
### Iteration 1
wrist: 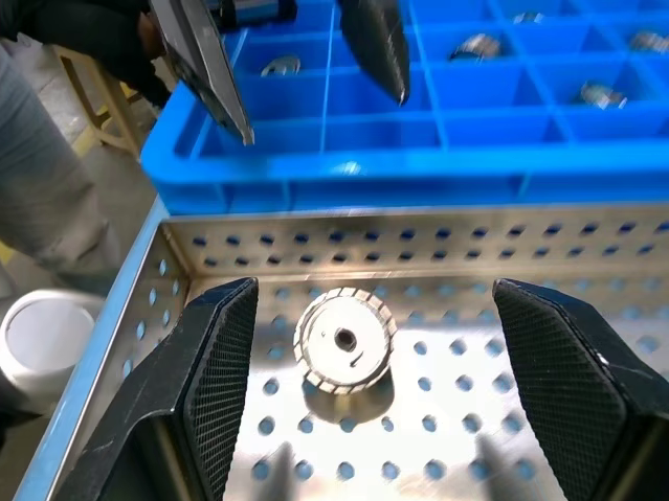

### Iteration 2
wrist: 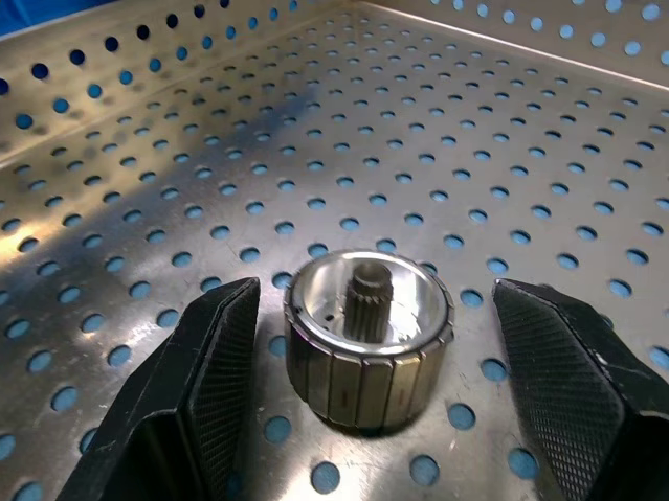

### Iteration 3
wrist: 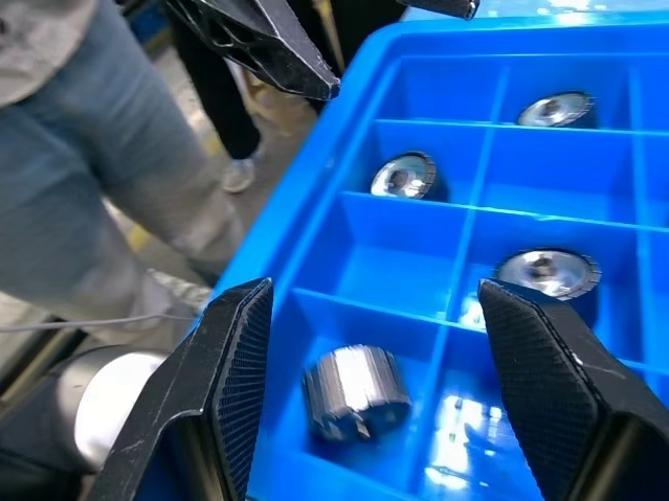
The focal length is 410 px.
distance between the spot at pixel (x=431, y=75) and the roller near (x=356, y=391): 0.161 m
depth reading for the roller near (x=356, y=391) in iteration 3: 0.133 m
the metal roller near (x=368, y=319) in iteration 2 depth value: 0.083 m
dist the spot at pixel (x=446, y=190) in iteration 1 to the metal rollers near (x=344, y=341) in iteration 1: 0.073 m
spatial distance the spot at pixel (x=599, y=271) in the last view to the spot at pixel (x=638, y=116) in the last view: 0.076 m
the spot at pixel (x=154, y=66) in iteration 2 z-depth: 0.189 m
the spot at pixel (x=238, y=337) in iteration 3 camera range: 0.074 m
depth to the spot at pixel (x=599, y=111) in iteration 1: 0.201 m
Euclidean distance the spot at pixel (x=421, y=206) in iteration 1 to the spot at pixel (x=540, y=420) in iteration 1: 0.105 m
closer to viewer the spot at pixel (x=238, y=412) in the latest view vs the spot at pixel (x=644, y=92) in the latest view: the spot at pixel (x=238, y=412) in the latest view
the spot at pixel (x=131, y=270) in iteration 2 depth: 0.125 m
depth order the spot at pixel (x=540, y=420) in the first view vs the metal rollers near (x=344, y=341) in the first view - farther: the metal rollers near (x=344, y=341) in the first view
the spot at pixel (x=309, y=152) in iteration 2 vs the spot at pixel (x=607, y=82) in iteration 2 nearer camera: the spot at pixel (x=309, y=152) in iteration 2
